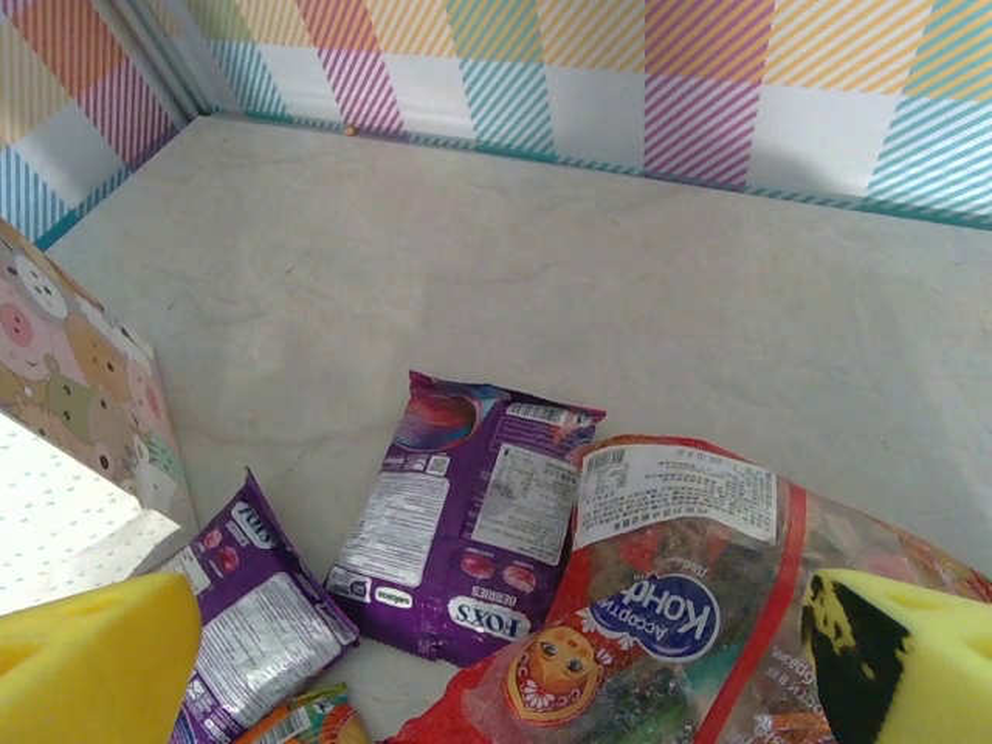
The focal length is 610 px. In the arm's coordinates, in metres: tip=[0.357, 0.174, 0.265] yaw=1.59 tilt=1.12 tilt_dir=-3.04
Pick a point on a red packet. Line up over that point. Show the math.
Red packet: at (682, 620)
Going straight down, the gripper lands: below the picture
Error right in the picture ≈ 0.045 m
Error up in the picture ≈ 0.038 m
Picture right, in the arm's axes = (cos(yaw), sin(yaw)) = (cos(1.59), sin(1.59)) = (-0.019, 1.000)
Picture up, in the arm's axes = (-sin(yaw), cos(yaw)) = (-1.000, -0.019)
Move = error right × picture right + error up × picture up = 0.045 × (-0.019, 1.000) + 0.038 × (-1.000, -0.019) = (-0.039, 0.044) m
New position = tip + move = (0.357, 0.174) + (-0.039, 0.044) = (0.318, 0.218) m
Length of the move = √((-0.039)² + 0.044²) = 0.059 m
Already lined up (within 0.02 m)? 0.059 ≥ 0.02, so no
